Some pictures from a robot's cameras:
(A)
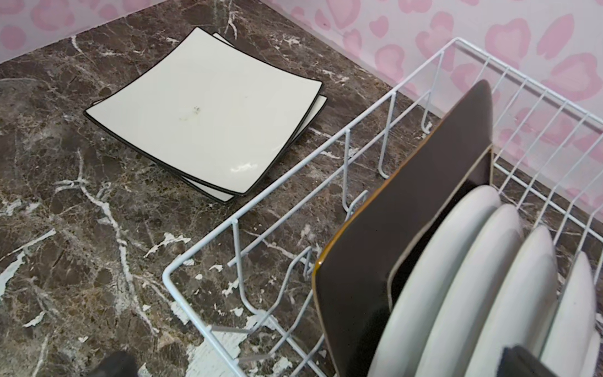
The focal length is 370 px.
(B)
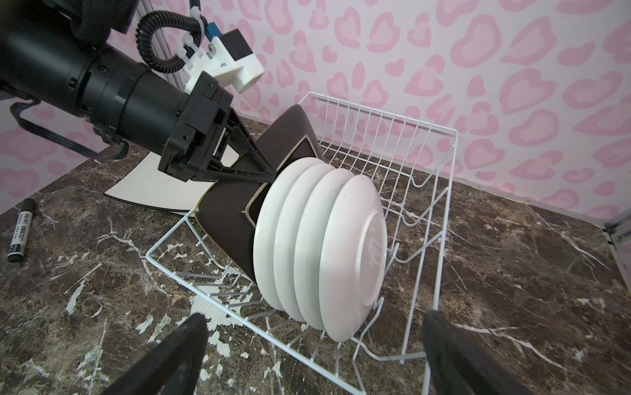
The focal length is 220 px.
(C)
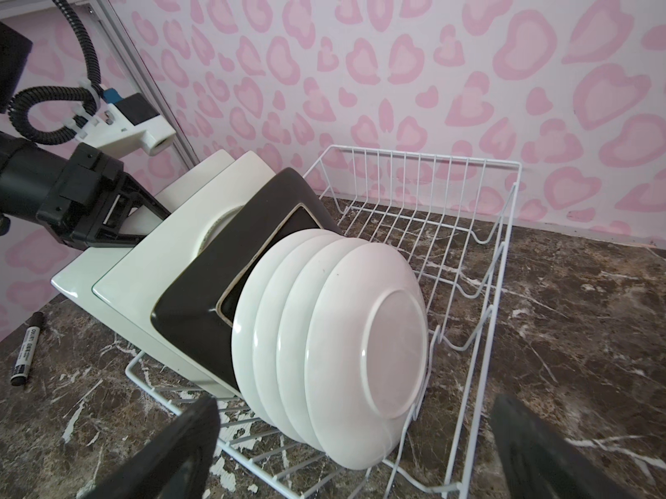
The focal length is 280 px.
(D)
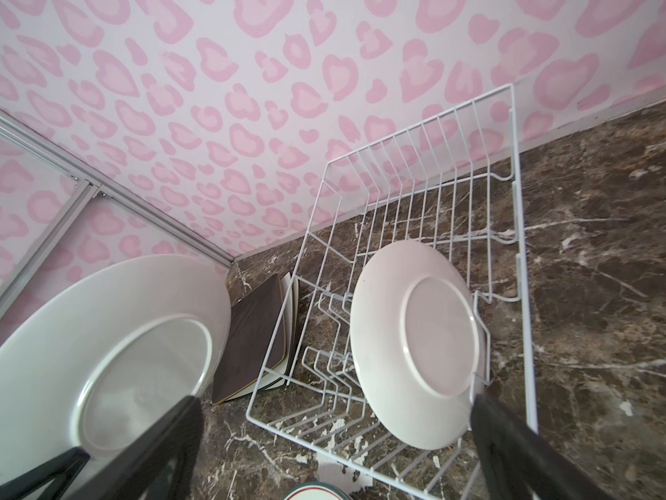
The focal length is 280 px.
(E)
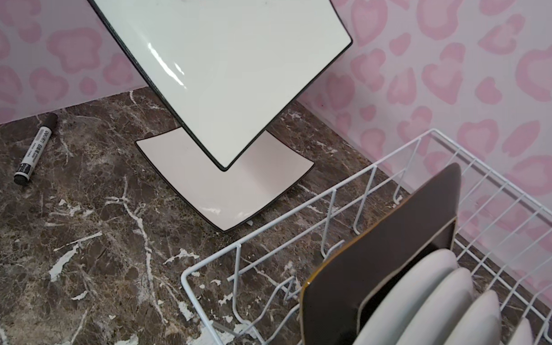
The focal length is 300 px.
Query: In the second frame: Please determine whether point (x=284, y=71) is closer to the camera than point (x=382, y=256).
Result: nope
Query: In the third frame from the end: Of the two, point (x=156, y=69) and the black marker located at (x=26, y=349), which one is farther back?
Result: Point (x=156, y=69) sits farther back.
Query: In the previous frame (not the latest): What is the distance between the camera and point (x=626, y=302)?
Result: Roughly 0.287 metres.
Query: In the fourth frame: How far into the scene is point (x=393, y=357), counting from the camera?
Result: It's about 0.247 metres away.
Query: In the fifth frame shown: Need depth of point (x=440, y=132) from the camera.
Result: Looks like 0.494 metres.
